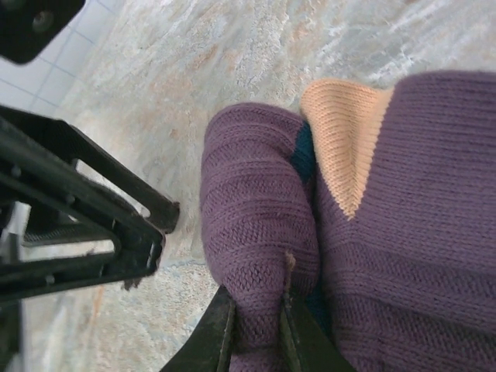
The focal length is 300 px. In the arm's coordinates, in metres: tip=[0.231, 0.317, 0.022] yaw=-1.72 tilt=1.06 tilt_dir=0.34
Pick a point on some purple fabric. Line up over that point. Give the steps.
Purple fabric: at (408, 267)
Going straight down, the gripper lands at: (293, 300)
Gap right in the picture ≈ 0.044 m
Gap up in the picture ≈ 0.006 m
Picture right, in the arm's axes = (cos(yaw), sin(yaw)) = (cos(-1.72), sin(-1.72)) = (-0.149, -0.989)
Picture up, in the arm's axes = (-sin(yaw), cos(yaw)) = (0.989, -0.149)
Move = gap right * picture right + gap up * picture up = 0.044 * (-0.149, -0.989) + 0.006 * (0.989, -0.149) = (-0.001, -0.044) m
Target = tip + move = (0.231, 0.317) + (-0.001, -0.044) = (0.230, 0.273) m
Length of the move = sqrt((-0.001)^2 + (-0.044)^2) = 0.044 m
Lined up before moving (within 0.02 m)? 0.044 >= 0.02, so no
